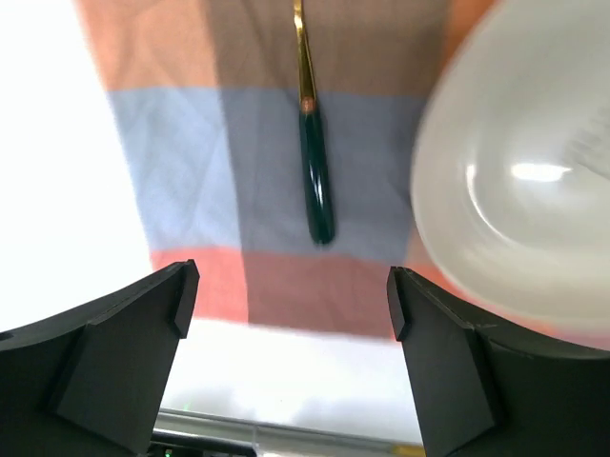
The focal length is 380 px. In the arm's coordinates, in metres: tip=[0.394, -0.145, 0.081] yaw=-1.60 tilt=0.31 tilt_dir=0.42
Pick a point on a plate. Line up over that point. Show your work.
Plate: pixel (515, 190)
Going straight down, the gripper lands at: (311, 195)
Gap right in the picture ≈ 0.102 m
Gap up in the picture ≈ 0.011 m
Picture right, in the arm's axes = (cos(yaw), sin(yaw)) = (cos(-1.60), sin(-1.60)) = (-0.029, -1.000)
Picture up, in the arm's axes = (-sin(yaw), cos(yaw)) = (1.000, -0.029)
Move = gap right * picture right + gap up * picture up = 0.102 * (-0.029, -1.000) + 0.011 * (1.000, -0.029) = (0.008, -0.102) m
Target = tip + move = (0.394, -0.145) + (0.008, -0.102) = (0.402, -0.247) m
Distance to move = sqrt(0.008^2 + (-0.102)^2) = 0.102 m
Lined up to begin with (within 0.02 m)? 0.102 >= 0.02, so no
